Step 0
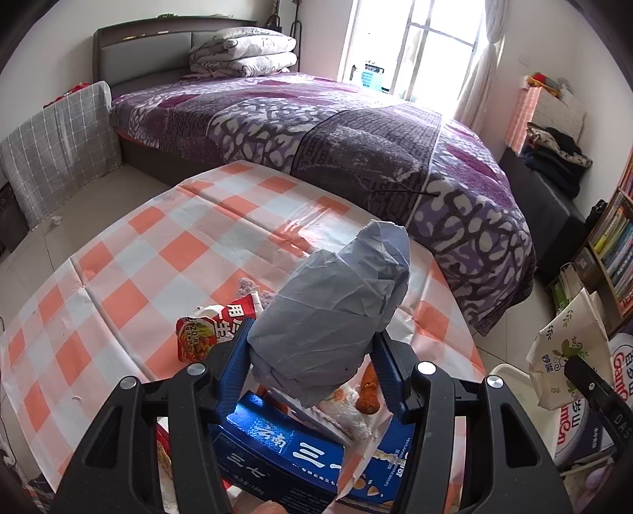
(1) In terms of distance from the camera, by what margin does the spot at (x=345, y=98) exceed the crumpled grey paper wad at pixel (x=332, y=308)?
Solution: Estimated 29.9 inches.
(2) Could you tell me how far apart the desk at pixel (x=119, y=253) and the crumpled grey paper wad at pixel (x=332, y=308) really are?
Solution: Straight line: 13.8 inches.
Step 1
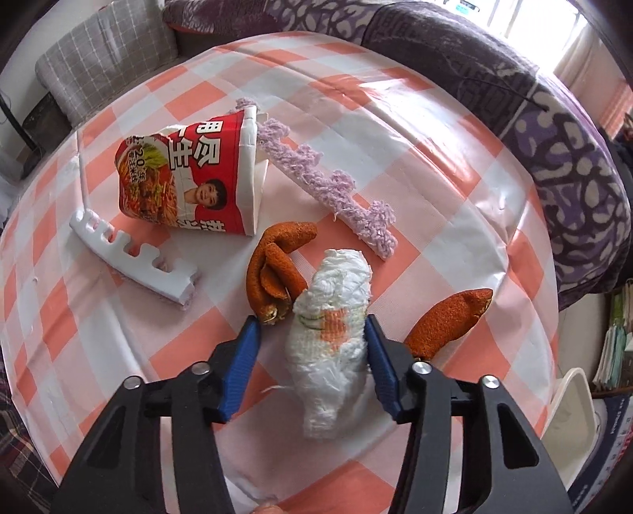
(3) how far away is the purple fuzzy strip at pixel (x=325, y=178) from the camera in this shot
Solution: Close to 5.5 inches.
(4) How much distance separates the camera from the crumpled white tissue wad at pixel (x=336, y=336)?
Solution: The depth is 3.9 inches.
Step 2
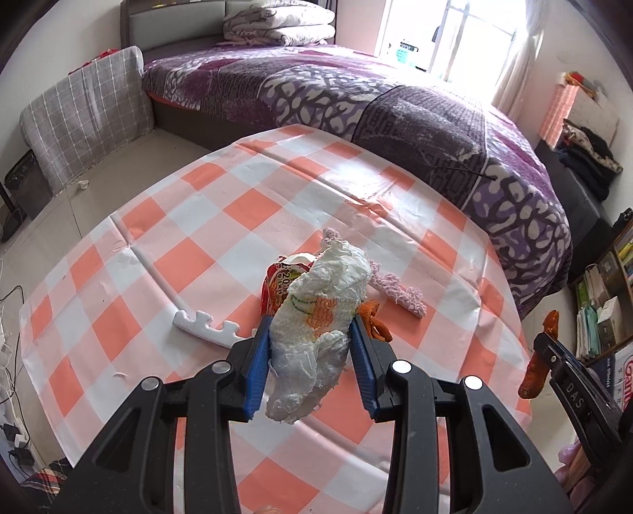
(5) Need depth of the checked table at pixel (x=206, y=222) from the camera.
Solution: 11.1 inches, roughly.
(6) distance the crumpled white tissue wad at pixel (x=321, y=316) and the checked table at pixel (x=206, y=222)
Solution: ~9.3 inches
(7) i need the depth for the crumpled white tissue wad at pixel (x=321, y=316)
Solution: About 4.0 inches.
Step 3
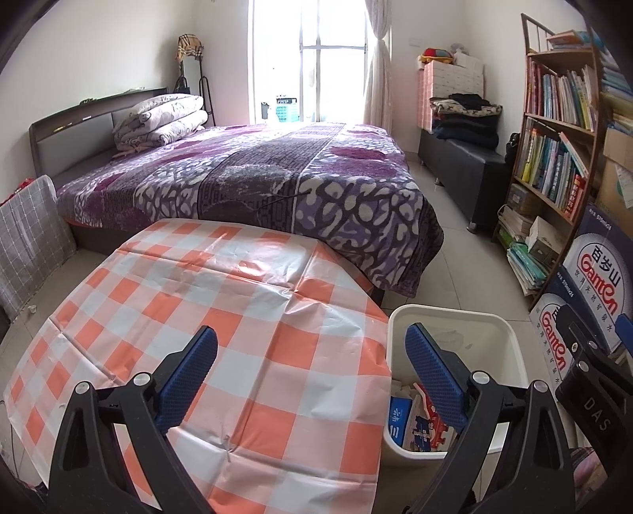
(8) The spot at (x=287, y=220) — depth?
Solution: Around 20.9 inches.
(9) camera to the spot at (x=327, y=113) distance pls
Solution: 86.4 inches.
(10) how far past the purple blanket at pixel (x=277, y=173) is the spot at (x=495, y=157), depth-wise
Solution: Just about 13.3 inches.
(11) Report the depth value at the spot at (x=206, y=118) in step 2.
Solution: It's roughly 26.5 inches from the lens.
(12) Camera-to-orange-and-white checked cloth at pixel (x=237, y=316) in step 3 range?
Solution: 12.8 inches or so.
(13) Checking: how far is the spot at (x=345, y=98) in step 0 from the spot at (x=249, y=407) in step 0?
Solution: About 42.2 inches apart.
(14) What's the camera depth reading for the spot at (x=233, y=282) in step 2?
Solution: Somewhere near 9.5 inches.
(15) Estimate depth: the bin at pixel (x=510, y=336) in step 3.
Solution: It's roughly 11.0 inches from the lens.
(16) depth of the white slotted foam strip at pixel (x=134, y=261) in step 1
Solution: The depth is 4.7 inches.
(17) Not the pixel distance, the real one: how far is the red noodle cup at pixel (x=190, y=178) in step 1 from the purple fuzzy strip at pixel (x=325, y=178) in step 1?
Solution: They're about 3.0 inches apart.
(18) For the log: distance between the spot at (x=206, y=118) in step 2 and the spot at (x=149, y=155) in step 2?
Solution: About 14.6 inches.
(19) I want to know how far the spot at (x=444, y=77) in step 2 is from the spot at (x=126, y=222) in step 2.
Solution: roughly 103.0 inches
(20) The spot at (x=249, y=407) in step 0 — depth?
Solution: The camera is 6.6 inches from the spot at (x=249, y=407) in step 0.
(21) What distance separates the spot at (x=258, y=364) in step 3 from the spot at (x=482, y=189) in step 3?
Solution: Estimated: 44.5 inches.
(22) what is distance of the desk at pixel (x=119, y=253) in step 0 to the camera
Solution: 11.0 inches, roughly.
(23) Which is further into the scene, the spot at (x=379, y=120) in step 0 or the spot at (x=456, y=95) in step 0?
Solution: The spot at (x=456, y=95) in step 0.
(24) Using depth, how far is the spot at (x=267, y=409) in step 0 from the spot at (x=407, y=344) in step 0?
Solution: They're about 5.6 inches apart.
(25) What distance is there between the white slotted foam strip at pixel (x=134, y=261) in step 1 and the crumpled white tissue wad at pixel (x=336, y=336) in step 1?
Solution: Straight line: 4.9 inches.
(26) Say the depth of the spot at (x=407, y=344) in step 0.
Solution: The camera is 3.5 inches from the spot at (x=407, y=344) in step 0.
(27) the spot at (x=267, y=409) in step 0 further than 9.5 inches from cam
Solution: No
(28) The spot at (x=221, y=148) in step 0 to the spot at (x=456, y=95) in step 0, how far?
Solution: Roughly 89.1 inches in a straight line.
